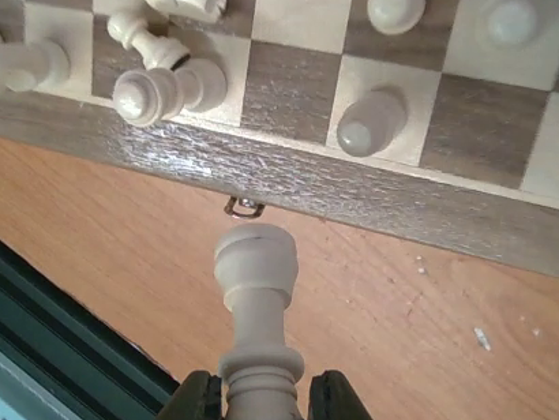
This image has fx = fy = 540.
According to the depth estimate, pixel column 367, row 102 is 15.6cm from the camera.
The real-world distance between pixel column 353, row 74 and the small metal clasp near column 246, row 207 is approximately 6.7cm.
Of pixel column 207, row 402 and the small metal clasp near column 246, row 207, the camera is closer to pixel column 207, row 402.
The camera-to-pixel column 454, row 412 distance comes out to 22.1cm.
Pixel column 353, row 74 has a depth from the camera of 16.8cm.
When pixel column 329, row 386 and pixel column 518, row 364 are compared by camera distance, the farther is pixel column 518, row 364.
